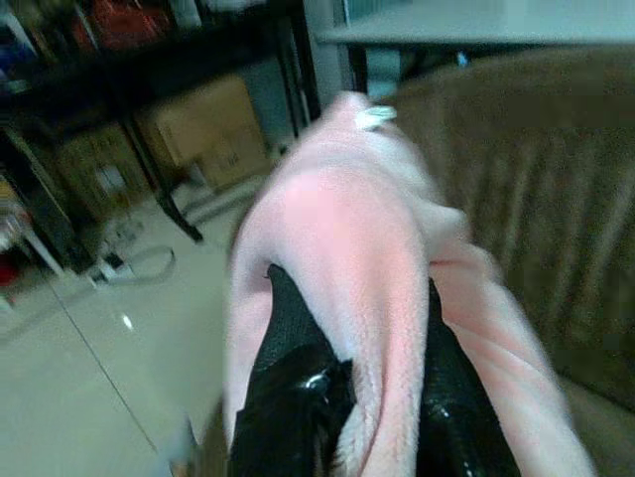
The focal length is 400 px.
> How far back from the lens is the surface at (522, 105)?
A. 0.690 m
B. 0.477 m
B. 0.477 m
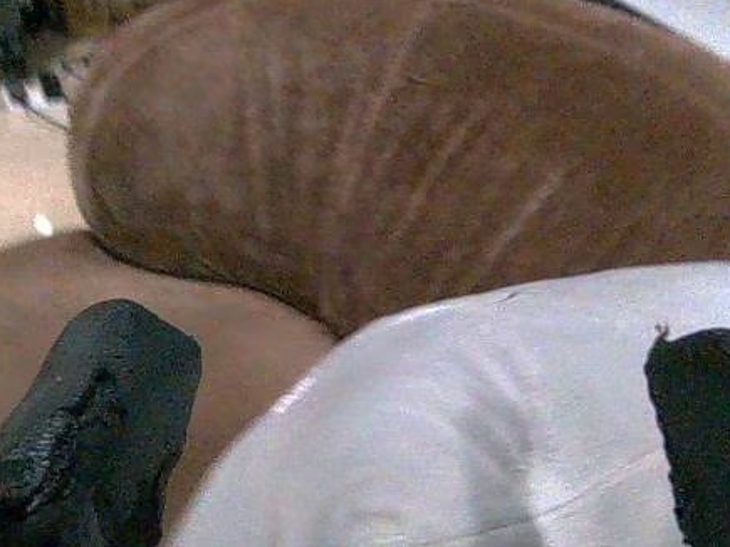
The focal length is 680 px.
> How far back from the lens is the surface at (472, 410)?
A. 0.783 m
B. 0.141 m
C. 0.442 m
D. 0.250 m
B. 0.141 m
